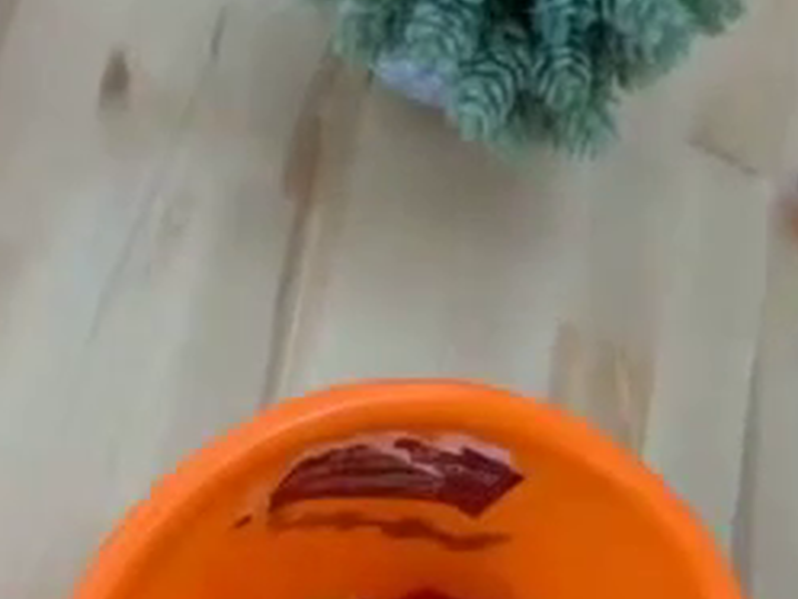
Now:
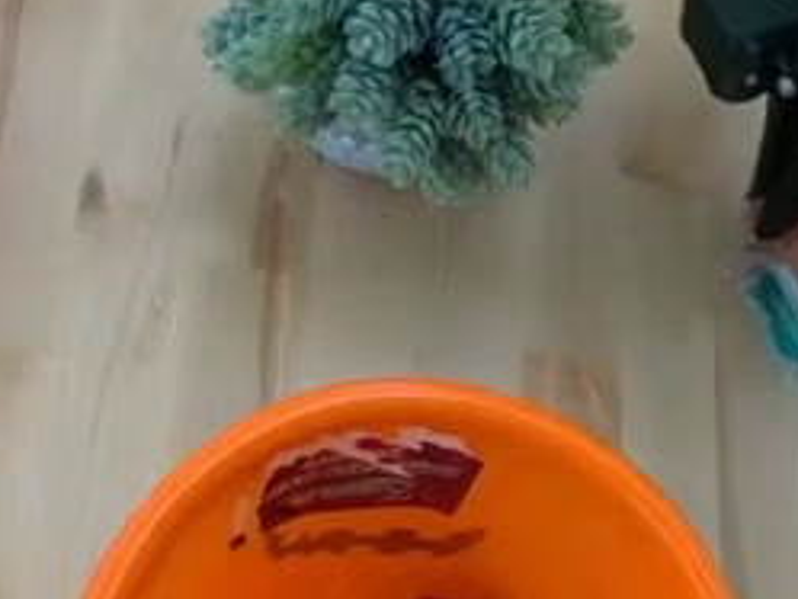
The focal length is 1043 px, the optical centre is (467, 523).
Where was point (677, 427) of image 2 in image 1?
[705, 428]
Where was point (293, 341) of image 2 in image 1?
[317, 280]
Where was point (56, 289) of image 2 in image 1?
[63, 184]
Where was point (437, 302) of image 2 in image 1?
[475, 257]
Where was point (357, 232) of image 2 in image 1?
[400, 166]
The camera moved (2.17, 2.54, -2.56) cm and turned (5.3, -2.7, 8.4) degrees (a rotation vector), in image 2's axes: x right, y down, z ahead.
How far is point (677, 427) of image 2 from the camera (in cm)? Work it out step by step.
In image 1: (705, 428)
Lens distortion: small
Corrected for the turn = (705, 428) rotated by (-5.3, 2.7, -8.4) degrees = (746, 486)
Disparity in x = 746 − 677 = 69 px
Pixels from centre = 746 − 467 = 279 px
Depth = (focal length × move right − pixels from centre × move ahead) ÷ disparity = (1043 × 2.17 − 279 × (-2.56)) ÷ 69 = (2263.31 − (-714.24)) ÷ 69 = 2977.55 ÷ 69 = 43.2 cm
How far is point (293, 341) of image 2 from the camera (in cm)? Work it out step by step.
In image 1: (317, 280)
Lens distortion: small
Corrected for the turn = (317, 280) rotated by (-5.3, 2.7, -8.4) degrees = (343, 401)
Disparity in y = 401 − 341 = 60 px
Pixels from centre = 401 − 523 = -122 px
Depth = (focal length × move down − pixels from centre × move ahead) ÷ disparity = (1043 × 2.54 − (-122) × (-2.56)) ÷ 60 = (2649.22 − 312.32) ÷ 60 = 2336.9 ÷ 60 = 38.9 cm
